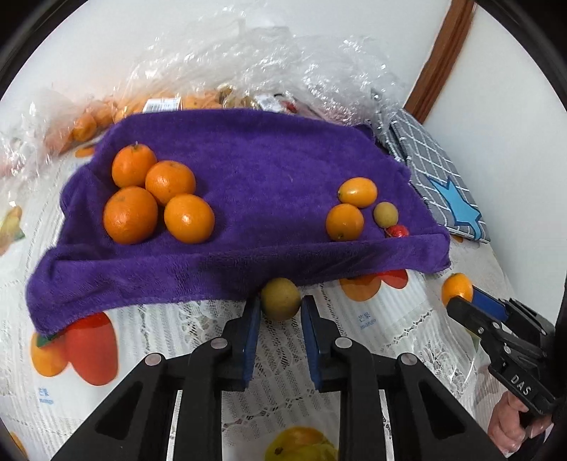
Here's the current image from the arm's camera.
between the small yellow-green fruit near [386, 214] and the bench near [372, 319] which is further from camera
The small yellow-green fruit.
Is it the case that the purple towel near [255, 166] lies farther from the camera than point [360, 157]?
No.
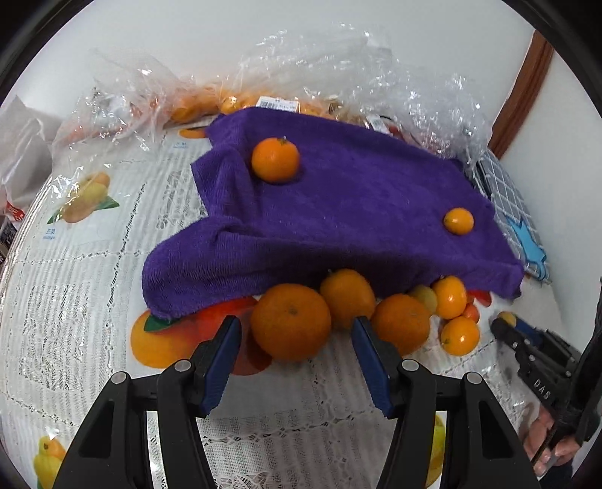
between the big orange near [291, 322] and the towel near [351, 188] which is further from camera
The towel.
Is it the case that point [268, 104] lies farther from the camera than point [157, 322]?
Yes.
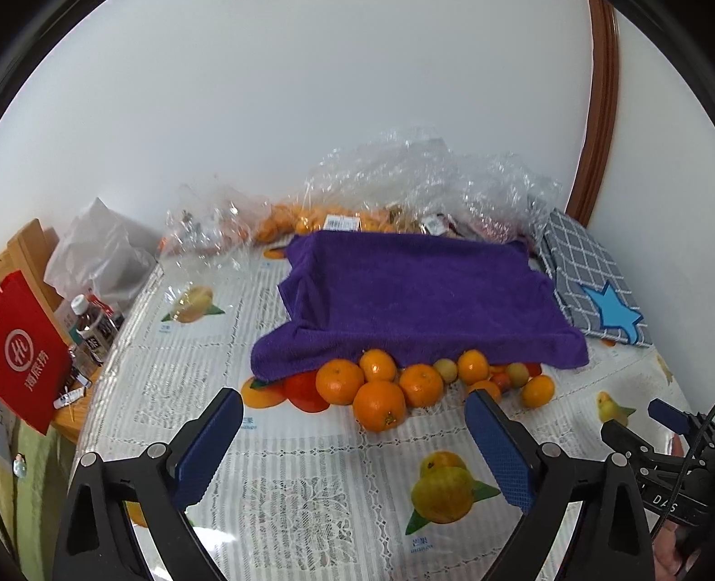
between point [295, 183] and point [268, 400] which is further from camera
Point [295, 183].
Is it the case that point [557, 146] lies farther from the camera than the purple towel near [413, 297]?
Yes.
